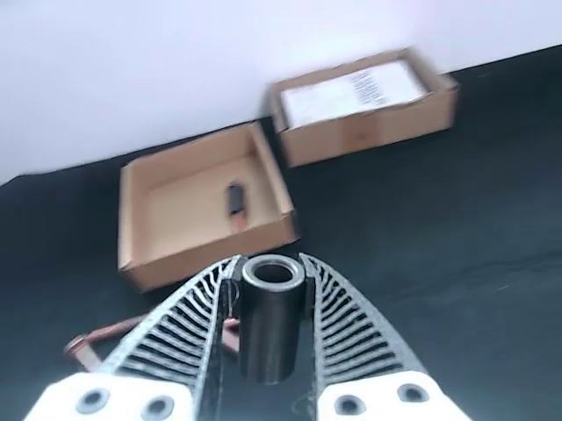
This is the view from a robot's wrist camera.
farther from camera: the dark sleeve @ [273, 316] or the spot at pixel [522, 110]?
spot at pixel [522, 110]
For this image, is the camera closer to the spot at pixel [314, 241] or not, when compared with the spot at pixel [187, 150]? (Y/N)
Y
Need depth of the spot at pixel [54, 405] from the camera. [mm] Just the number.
71
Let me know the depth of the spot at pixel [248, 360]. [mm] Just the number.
131
